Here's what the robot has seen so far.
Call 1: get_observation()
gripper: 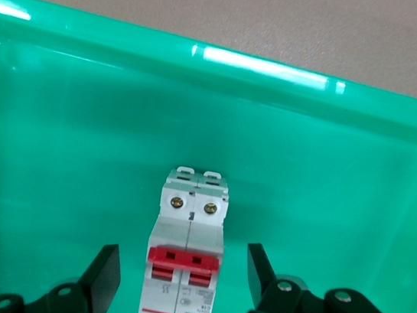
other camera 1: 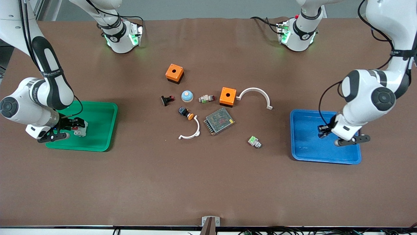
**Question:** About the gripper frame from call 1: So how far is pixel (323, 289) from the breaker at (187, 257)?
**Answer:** 13.1 centimeters.

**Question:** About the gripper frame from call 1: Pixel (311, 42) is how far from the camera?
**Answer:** 17.3 centimeters.

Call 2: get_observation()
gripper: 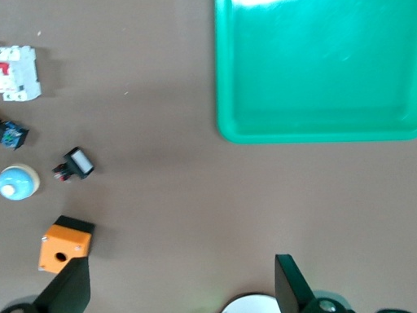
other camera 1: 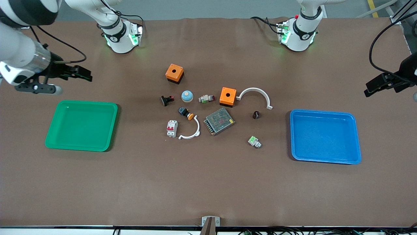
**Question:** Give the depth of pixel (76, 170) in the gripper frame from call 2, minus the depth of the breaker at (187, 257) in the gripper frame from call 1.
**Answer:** 39.6 centimeters.

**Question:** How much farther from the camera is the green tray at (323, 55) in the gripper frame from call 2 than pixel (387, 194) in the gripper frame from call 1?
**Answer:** 28.1 centimeters.

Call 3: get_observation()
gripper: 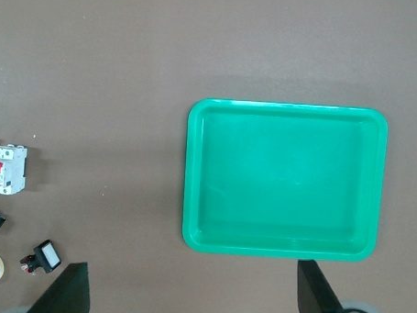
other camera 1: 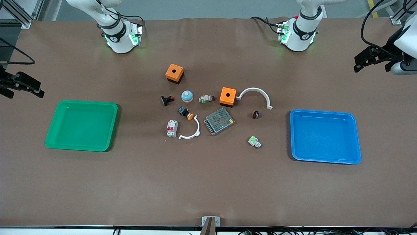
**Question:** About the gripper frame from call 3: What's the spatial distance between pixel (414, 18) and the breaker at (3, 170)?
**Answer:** 71.9 centimeters.

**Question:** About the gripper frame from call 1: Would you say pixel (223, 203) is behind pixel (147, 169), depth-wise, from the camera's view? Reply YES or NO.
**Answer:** NO.

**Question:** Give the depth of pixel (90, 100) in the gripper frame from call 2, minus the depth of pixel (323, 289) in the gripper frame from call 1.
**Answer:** 29.6 centimeters.

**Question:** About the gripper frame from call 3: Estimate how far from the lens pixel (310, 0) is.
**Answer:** 57.5 centimeters.

